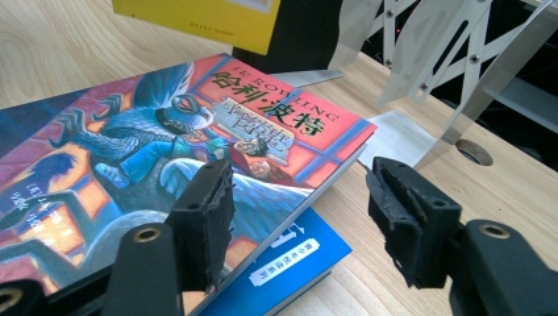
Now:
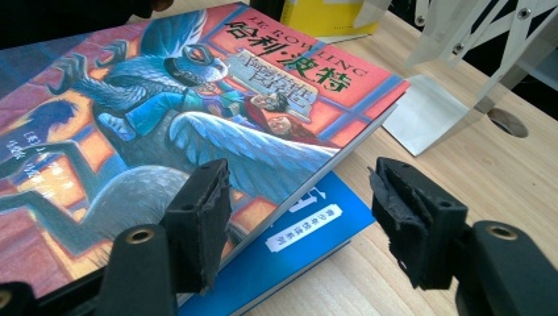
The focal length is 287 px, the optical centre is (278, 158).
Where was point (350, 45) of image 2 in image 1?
[328, 86]
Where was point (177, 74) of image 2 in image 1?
[166, 123]
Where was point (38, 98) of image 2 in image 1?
[40, 151]
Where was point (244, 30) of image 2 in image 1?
[228, 80]
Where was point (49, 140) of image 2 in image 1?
[50, 191]
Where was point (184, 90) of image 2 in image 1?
[174, 138]
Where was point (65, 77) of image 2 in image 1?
[64, 130]
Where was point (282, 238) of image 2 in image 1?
[264, 273]
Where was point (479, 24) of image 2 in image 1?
[439, 67]
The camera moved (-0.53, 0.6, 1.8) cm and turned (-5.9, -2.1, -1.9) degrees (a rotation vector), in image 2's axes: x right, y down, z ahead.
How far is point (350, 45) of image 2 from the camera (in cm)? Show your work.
Same point in image 1: (328, 86)
Lens distortion: small
With the camera's turn undone = (328, 86) rotated by (5.9, 2.1, 1.9) degrees = (344, 55)
Shift in y = 55 - 45 = 10 px
Pixels from centre = 55 - 158 = -103 px
Depth = (focal length * move down - pixels from centre * move ahead) / shift = (287 * 0.6 - (-103) * 1.8) / 10 = (172.2 - (-185.4)) / 10 = 357.6 / 10 = 35.8 cm
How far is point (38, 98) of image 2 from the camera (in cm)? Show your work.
Same point in image 1: (40, 151)
Lens distortion: small
With the camera's turn undone = (40, 151) rotated by (5.9, 2.1, 1.9) degrees = (56, 114)
Shift in x = 56 - 38 = 18 px
Pixels from centre = 56 - 278 = -222 px
Depth = (focal length * move right - pixels from centre * move ahead) / shift = (287 * (-0.53) - (-222) * 1.8) / 18 = (-152.11 - (-399.6)) / 18 = 247.49 / 18 = 13.7 cm
